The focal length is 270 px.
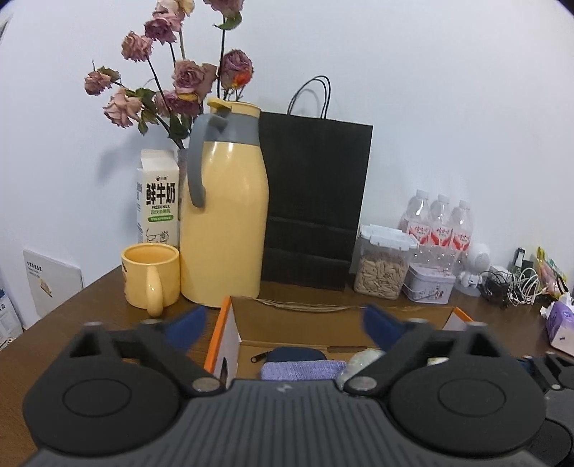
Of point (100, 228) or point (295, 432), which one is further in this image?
point (100, 228)

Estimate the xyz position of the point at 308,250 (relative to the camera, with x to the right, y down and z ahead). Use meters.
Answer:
(0.044, 0.019, 0.515)

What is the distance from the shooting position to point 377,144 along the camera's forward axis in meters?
0.556

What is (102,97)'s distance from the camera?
56.0 centimetres

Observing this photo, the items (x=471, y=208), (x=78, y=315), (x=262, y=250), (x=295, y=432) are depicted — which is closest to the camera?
(x=295, y=432)

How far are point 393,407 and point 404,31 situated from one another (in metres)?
0.742

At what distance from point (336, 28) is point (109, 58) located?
64.2 cm

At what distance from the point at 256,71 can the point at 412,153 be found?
0.408 metres

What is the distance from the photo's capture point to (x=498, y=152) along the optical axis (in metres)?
0.522

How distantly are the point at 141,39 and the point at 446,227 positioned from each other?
0.765 meters

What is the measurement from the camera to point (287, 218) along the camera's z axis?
1.672 ft

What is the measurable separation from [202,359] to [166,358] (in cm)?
24.7

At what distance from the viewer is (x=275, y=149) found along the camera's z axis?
486 mm

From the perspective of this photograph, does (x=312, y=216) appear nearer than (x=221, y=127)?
No

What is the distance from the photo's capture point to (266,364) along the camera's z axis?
0.814 ft

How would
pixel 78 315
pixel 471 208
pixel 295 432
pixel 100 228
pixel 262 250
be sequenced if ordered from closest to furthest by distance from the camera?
1. pixel 295 432
2. pixel 78 315
3. pixel 262 250
4. pixel 471 208
5. pixel 100 228

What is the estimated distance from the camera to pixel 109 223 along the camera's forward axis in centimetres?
65.6

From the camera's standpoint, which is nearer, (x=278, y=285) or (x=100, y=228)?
(x=278, y=285)

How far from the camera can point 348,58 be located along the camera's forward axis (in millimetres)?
504

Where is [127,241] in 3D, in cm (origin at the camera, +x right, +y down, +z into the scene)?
(-44.5, 0.4, 66.4)

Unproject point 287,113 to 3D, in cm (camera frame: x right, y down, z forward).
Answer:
(0.4, -28.2, 55.1)

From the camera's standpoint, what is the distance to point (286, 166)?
1.607 feet

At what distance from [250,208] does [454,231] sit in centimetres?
48.6
